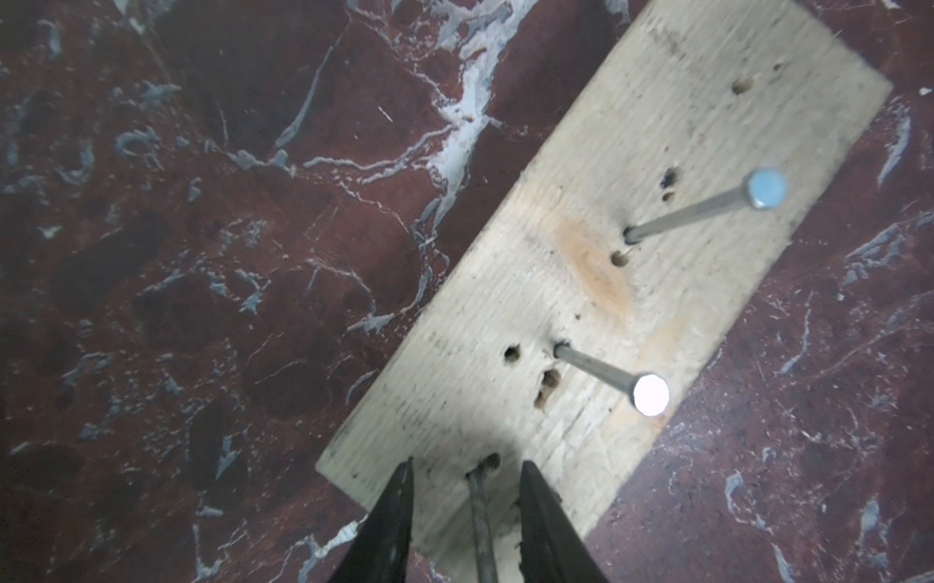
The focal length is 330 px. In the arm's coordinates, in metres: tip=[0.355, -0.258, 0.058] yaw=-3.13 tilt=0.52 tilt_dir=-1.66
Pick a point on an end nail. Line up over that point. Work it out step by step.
End nail: at (480, 509)
Where the gripper would land: (465, 471)
Offset right in the picture ≈ 0.004 m
Offset up in the picture ≈ -0.004 m
Picture right, in the arm's axes = (cos(yaw), sin(yaw)) = (cos(-3.13), sin(-3.13)) = (-1.000, -0.012)
Picture up, in the arm's axes = (-sin(yaw), cos(yaw)) = (0.012, -1.000)
Move = offset right × picture right + offset up × picture up = 0.004 × (-1.000, -0.012) + (-0.004) × (0.012, -1.000) = (-0.004, 0.004) m
Goal = tip + move = (0.355, -0.258) + (-0.004, 0.004) = (0.351, -0.254) m
Distance to move = √((-0.004)² + 0.004²) = 0.006 m
Lined up before the move (within 0.02 m)? 0.006 < 0.02, so yes
